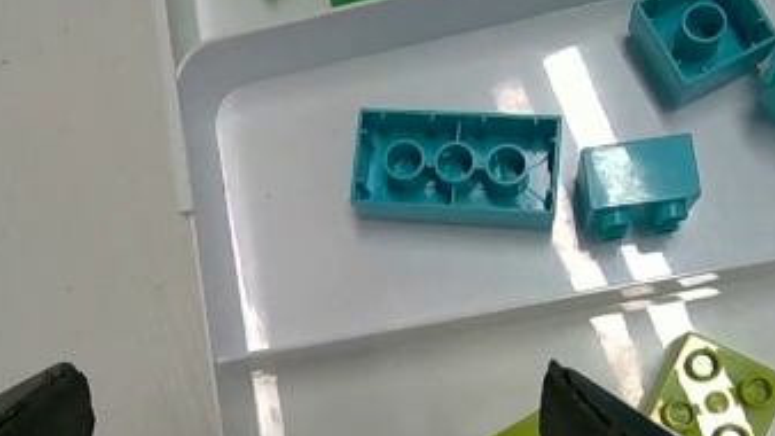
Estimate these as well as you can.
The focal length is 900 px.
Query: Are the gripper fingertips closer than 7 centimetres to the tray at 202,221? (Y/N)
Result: N
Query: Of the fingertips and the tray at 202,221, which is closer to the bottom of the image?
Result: the fingertips
